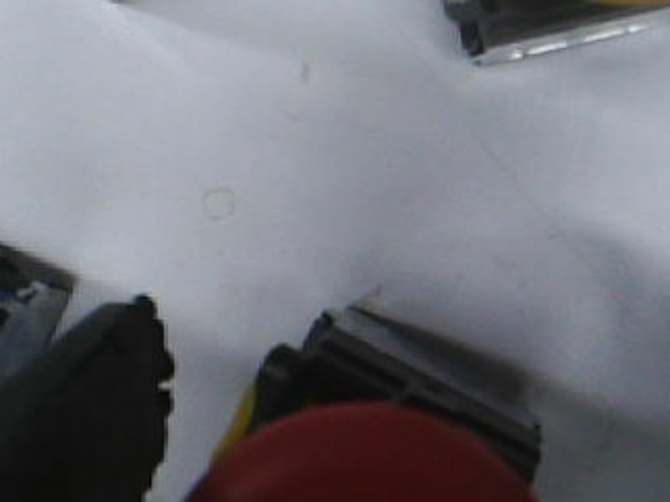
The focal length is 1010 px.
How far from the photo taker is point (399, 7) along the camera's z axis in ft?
0.540

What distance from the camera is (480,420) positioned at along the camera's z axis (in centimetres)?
14.0

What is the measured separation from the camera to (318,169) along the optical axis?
16.7cm

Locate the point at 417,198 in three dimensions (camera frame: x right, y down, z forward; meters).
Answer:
(0.014, -0.009, 0.166)

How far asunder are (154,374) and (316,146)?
0.054m

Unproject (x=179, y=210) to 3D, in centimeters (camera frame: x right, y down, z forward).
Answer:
(-2.5, -0.7, 17.0)

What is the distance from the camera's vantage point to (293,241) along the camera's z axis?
16.8cm

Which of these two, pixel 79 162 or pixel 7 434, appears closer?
pixel 7 434

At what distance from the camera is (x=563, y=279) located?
0.540 feet

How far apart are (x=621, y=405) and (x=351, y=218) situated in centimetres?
5.3

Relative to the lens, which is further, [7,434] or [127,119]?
[127,119]

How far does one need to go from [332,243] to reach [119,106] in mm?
42

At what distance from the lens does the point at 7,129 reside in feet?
0.564

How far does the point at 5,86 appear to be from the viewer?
17.2 centimetres

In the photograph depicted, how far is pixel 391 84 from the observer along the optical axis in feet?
0.543

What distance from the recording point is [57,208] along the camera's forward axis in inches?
6.77

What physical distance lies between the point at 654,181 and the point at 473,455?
0.084 metres

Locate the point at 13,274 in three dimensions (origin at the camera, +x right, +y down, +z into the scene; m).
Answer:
(-0.048, 0.003, 0.159)

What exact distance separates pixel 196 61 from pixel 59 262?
0.040 metres

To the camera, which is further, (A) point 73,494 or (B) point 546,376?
(B) point 546,376

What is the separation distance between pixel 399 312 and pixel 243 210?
30 millimetres
